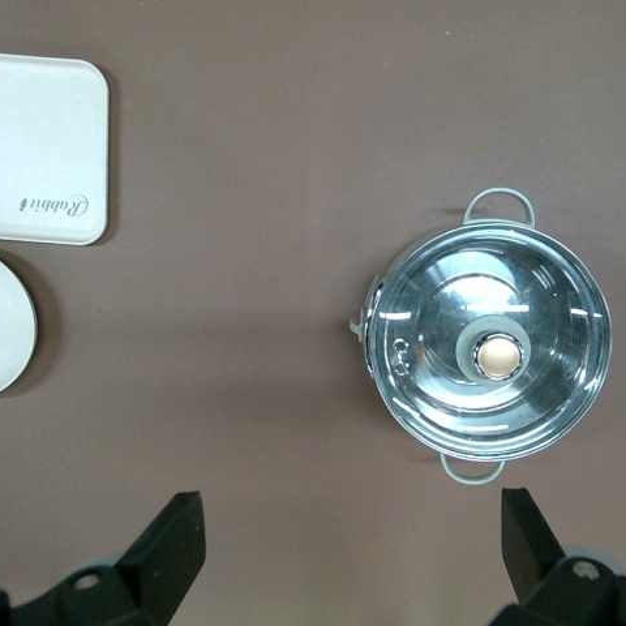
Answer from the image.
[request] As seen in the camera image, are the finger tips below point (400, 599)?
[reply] no
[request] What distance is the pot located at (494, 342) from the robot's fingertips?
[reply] 0.31 m
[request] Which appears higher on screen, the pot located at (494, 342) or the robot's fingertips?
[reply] the pot located at (494, 342)
